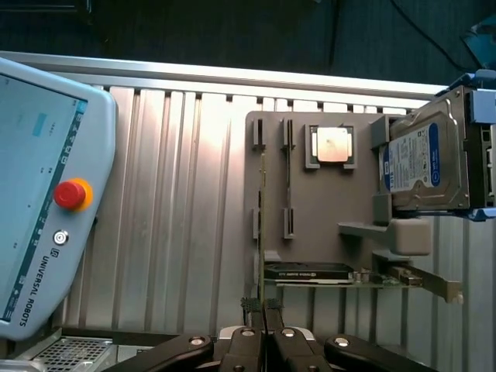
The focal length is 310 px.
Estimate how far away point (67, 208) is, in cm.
32.1
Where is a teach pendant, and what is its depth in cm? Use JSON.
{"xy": [46, 194], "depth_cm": 34.4}
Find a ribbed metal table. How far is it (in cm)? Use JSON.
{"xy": [178, 194], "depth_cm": 38.3}
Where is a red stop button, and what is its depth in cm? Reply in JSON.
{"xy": [70, 194], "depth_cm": 32.0}
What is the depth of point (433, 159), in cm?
27.7
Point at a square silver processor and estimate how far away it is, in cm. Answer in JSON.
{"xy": [333, 145], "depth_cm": 37.4}
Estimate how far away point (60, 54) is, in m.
1.261
